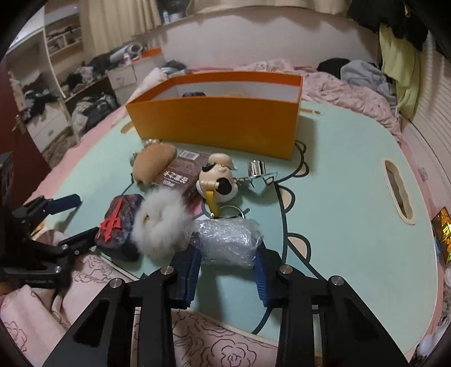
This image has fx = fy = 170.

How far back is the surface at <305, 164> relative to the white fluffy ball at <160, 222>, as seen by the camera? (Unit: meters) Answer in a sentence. Along the depth axis, the surface at <305, 164> lies beyond the white fluffy ball at <160, 222> by 0.054m.
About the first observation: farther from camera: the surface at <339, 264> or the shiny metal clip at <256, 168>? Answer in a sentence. Comparing how far the surface at <339, 264> and the shiny metal clip at <256, 168> are from the camera, the farther is the shiny metal clip at <256, 168>.
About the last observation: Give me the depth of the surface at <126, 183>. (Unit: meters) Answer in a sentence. The surface at <126, 183> has a depth from the camera of 0.192m.
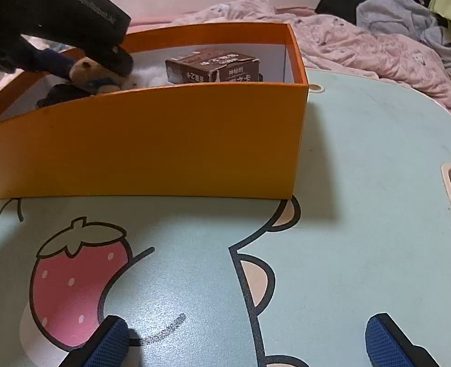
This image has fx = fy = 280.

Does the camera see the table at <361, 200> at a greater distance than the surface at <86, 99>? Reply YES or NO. YES
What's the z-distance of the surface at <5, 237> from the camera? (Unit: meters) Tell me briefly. The surface at <5, 237> lies at roughly 0.150m from the camera.
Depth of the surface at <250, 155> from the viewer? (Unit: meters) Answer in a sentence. From where the picture was taken, the surface at <250, 155> is about 0.134m away.
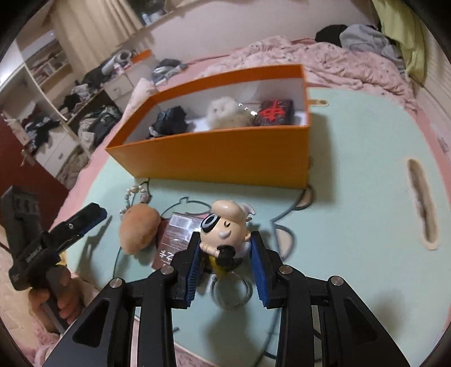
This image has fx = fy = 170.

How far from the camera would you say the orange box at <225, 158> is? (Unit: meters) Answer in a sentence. Measured from the camera, the orange box at <225, 158> is 0.138m away.
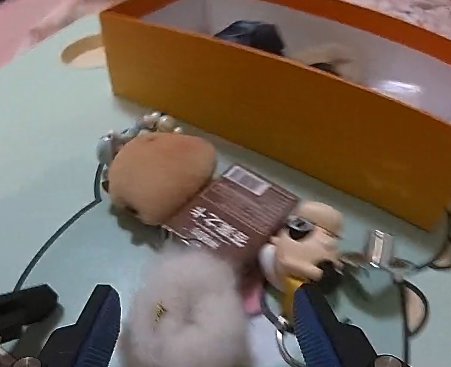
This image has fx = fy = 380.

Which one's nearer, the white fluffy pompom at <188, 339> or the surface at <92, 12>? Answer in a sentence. The white fluffy pompom at <188, 339> and the surface at <92, 12> differ in depth, and the closer of them is the white fluffy pompom at <188, 339>.
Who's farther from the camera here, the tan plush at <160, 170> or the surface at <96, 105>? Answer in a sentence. In terms of distance to the camera, between the tan plush at <160, 170> and the surface at <96, 105> the larger belongs to the surface at <96, 105>.
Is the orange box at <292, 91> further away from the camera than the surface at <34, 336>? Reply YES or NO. YES
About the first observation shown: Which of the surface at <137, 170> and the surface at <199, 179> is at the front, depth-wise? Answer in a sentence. When the surface at <137, 170> and the surface at <199, 179> are compared by distance to the camera, the closer is the surface at <199, 179>.
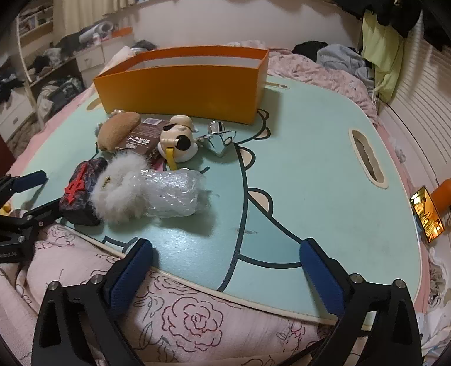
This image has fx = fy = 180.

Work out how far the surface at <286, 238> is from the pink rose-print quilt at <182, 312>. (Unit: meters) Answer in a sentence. The distance from the surface at <286, 238> to the pink rose-print quilt at <182, 312> is 0.083m.
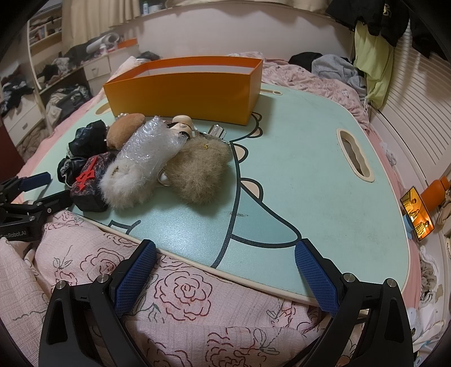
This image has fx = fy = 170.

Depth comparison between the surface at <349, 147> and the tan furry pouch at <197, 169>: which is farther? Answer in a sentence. Checking the surface at <349, 147> against the tan furry pouch at <197, 169>, the farther from the camera turns out to be the surface at <349, 147>.
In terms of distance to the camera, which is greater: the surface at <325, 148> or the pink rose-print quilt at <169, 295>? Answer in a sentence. Seen from the camera, of the surface at <325, 148> and the pink rose-print quilt at <169, 295> the further one is the surface at <325, 148>.
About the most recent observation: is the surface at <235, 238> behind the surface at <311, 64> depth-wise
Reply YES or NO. NO
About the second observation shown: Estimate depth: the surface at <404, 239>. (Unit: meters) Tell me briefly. The surface at <404, 239> lies at roughly 0.127m from the camera.
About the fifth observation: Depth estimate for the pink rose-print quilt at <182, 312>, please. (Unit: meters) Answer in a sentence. Looking through the camera, the pink rose-print quilt at <182, 312> is about 0.079m away.
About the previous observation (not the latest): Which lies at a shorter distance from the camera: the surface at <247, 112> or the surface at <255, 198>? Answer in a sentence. Of the surface at <255, 198> and the surface at <247, 112>, the one nearer the lens is the surface at <255, 198>.
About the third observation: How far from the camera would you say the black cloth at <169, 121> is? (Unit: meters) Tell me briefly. The black cloth at <169, 121> is at a depth of 0.218m.
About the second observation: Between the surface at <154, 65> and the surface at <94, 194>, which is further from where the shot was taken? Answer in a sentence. Of the two, the surface at <94, 194> and the surface at <154, 65>, the farther is the surface at <154, 65>.
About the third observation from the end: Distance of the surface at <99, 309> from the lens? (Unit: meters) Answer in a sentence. The z-distance from the camera to the surface at <99, 309> is 0.100m.
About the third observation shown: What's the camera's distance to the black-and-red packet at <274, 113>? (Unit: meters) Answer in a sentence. The camera sees the black-and-red packet at <274, 113> at a depth of 0.163m.
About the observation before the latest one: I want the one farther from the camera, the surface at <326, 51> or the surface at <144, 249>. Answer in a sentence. Out of the surface at <326, 51> and the surface at <144, 249>, the one further from the camera is the surface at <326, 51>.
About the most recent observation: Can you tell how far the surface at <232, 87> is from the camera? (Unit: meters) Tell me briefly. The surface at <232, 87> appears at a camera distance of 0.165m.
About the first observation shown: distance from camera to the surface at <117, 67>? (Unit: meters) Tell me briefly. The surface at <117, 67> appears at a camera distance of 1.078m.
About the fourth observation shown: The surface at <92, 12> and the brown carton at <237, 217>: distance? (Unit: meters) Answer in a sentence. Between the surface at <92, 12> and the brown carton at <237, 217>, the distance is 0.398m.
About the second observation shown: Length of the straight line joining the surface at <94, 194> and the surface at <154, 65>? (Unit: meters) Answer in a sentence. The Euclidean distance from the surface at <94, 194> to the surface at <154, 65> measures 0.127m.
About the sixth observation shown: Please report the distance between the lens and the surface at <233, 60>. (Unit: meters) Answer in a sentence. In camera coordinates, the surface at <233, 60> has a depth of 0.233m.
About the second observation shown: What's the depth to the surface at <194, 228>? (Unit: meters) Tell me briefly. Measured from the camera, the surface at <194, 228> is 0.142m away.
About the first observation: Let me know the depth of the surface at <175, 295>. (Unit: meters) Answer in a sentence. The estimated depth of the surface at <175, 295> from the camera is 0.066m.
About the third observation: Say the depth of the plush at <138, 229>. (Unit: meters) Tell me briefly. The depth at the plush at <138, 229> is 0.148m.
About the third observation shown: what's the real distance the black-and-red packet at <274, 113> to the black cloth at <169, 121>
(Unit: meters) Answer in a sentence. The real-world distance between the black-and-red packet at <274, 113> and the black cloth at <169, 121> is approximately 0.140m.
